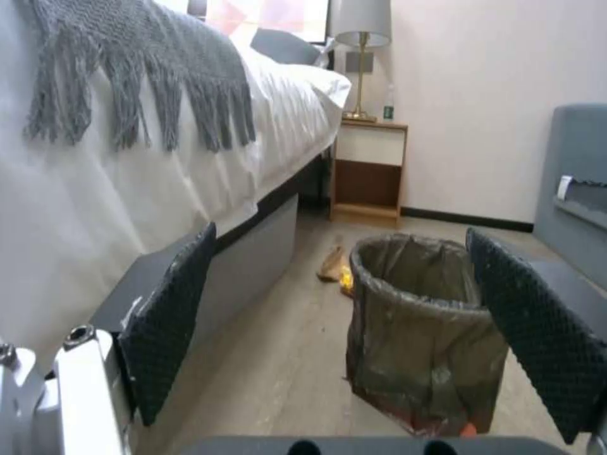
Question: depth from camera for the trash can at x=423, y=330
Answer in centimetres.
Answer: About 37.7 cm

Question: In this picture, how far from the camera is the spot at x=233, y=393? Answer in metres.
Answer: About 0.606 m

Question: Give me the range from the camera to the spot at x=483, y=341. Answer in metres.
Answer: About 0.373 m

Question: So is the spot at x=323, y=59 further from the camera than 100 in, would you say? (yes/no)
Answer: No

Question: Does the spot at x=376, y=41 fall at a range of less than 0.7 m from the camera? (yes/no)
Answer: No

